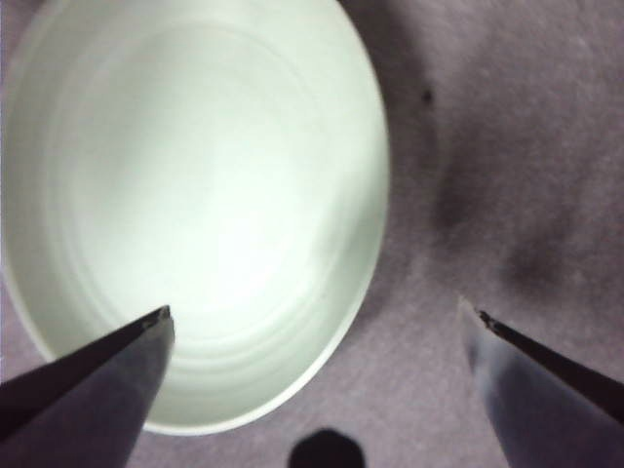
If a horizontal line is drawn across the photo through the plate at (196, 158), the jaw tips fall below it.
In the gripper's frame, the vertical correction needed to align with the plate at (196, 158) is 3.3 cm up.
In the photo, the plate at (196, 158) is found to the left of the gripper.
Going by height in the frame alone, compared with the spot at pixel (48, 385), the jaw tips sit higher.
